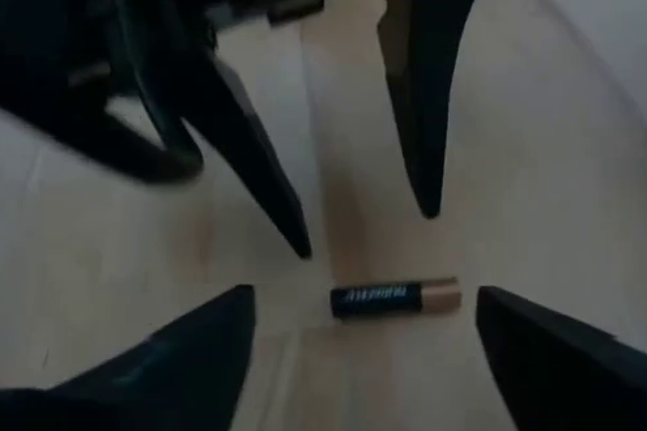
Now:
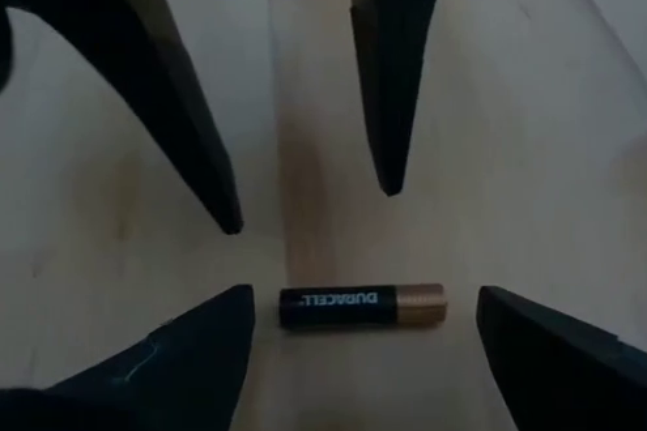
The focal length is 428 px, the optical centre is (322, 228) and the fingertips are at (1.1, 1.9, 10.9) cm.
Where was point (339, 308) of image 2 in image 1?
[375, 301]
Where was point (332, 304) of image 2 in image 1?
[370, 299]
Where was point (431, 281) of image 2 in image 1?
[452, 275]
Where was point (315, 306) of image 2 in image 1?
[357, 300]
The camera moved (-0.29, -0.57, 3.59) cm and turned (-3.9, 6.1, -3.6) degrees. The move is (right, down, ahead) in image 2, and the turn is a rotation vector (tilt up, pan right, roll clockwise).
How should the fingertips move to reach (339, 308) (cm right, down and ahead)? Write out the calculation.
In image 1: (375, 301)
Lens distortion: small
Without the rotation = (375, 301) rotated by (3.9, -6.1, 3.6) degrees = (325, 273)
Shift in y = 273 - 308 = -35 px
Pixels from centre = 273 - 228 = 45 px
Depth = (focal length · move down - pixels from centre · move ahead) / shift = (428 · (-0.57) - 45 · 3.59) / (-35) = (-243.96 - 161.55) / (-35) = -405.51 / (-35) = 11.6 cm
Right of the camera = (x - centre x) · depth / focal length = (339 - 322) · 11.6 / 428 = 0.5 cm
Down from the camera = (y - centre y) · depth / focal length = (308 - 228) · 11.6 / 428 = 2.2 cm
Offset = (right, down, depth) - fingertips = (0.5, 2.2, 11.6) - (1.1, 1.9, 10.9) = (-0.6, 0.3, 0.7) cm
Between the fingers? maybe
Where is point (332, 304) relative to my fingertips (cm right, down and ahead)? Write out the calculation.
In image 1: (370, 299)
Lens distortion: small
Without the rotation = (370, 299) rotated by (3.9, -6.1, 3.6) degrees = (320, 270)
Shift in y = 270 - 304 = -34 px
Pixels from centre = 270 - 228 = 42 px
Depth = (focal length · move down - pixels from centre · move ahead) / shift = (428 · (-0.57) - 42 · 3.59) / (-34) = (-243.96 - 150.78) / (-34) = -394.74 / (-34) = 11.6 cm
Right of the camera = (x - centre x) · depth / focal length = (332 - 322) · 11.6 / 428 = 0.3 cm
Down from the camera = (y - centre y) · depth / focal length = (304 - 228) · 11.6 / 428 = 2.1 cm
Offset = (right, down, depth) - fingertips = (0.3, 2.1, 11.6) - (1.1, 1.9, 10.9) = (-0.8, 0.2, 0.7) cm
Between the fingers? maybe
